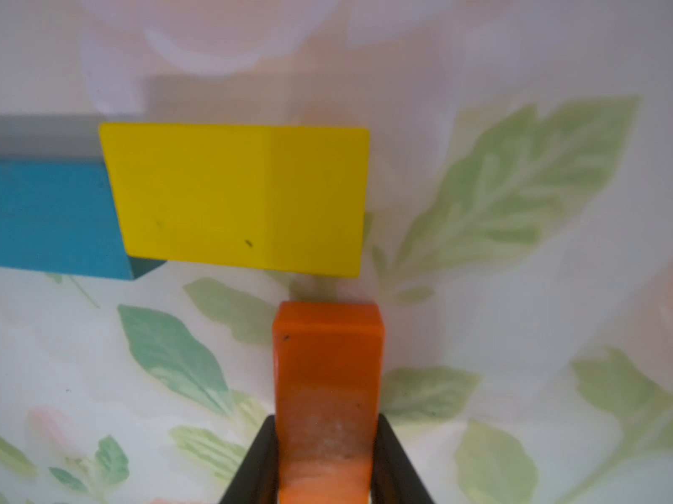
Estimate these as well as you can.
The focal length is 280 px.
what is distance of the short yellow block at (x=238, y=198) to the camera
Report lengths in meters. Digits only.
0.062
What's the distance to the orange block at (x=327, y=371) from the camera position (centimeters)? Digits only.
7.4
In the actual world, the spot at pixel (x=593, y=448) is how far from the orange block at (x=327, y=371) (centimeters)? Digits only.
9.2
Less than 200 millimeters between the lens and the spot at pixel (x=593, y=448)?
Yes
